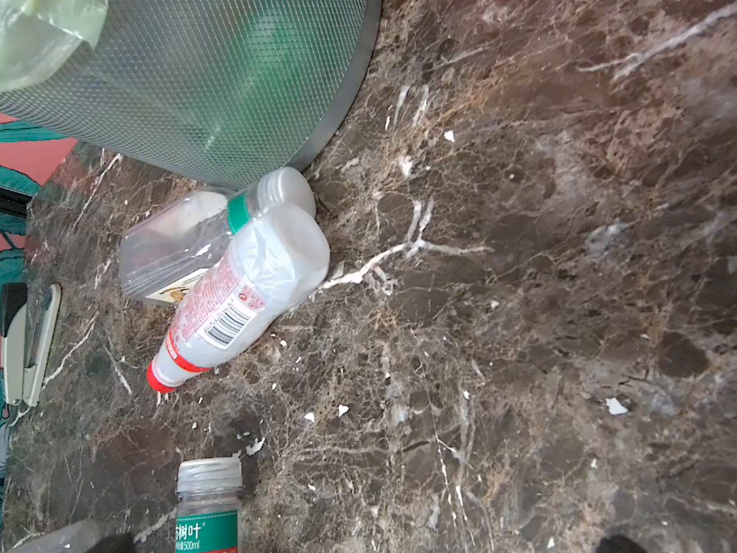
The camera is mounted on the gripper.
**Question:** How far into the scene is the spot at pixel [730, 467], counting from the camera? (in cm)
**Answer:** The spot at pixel [730, 467] sits about 16.3 cm away.

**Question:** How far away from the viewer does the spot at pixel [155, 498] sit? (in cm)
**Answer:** 38.6 cm from the camera.

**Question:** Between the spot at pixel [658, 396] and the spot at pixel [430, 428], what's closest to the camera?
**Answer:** The spot at pixel [658, 396] is nearer the lens.

